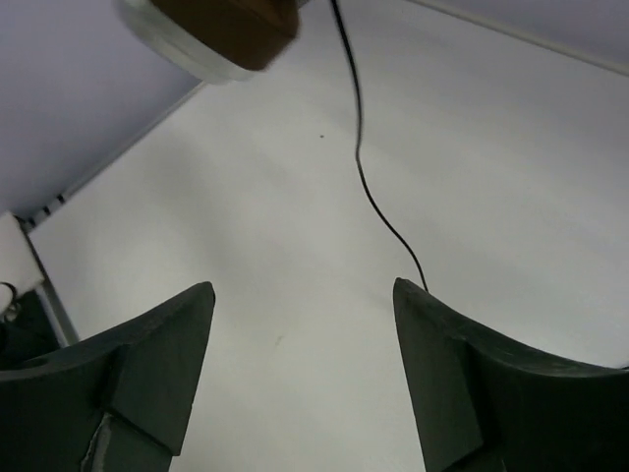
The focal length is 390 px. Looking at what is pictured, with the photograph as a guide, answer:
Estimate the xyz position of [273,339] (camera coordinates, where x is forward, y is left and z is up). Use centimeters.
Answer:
(41.8, 4.6, -10.8)

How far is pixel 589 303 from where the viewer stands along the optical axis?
35.5 cm

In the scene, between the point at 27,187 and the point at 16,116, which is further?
the point at 27,187

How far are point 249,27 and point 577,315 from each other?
369 mm

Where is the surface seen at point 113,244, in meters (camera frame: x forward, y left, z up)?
(0.544, 0.286, -0.008)

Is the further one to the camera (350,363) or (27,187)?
(27,187)

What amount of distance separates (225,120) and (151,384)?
562mm

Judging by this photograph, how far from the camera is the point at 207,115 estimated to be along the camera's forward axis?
619mm

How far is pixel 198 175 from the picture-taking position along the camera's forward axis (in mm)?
562

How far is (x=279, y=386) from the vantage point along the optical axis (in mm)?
394

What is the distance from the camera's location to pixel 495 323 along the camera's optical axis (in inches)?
14.47

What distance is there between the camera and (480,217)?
0.421 m

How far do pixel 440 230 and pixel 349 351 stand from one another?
6.46 inches

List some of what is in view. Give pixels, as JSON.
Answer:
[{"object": "thin dark cord", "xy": [367, 189]}]

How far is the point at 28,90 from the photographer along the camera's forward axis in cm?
55.7

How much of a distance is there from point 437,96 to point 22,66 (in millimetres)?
575

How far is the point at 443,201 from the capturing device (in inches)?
17.39

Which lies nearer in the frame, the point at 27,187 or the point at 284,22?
the point at 284,22
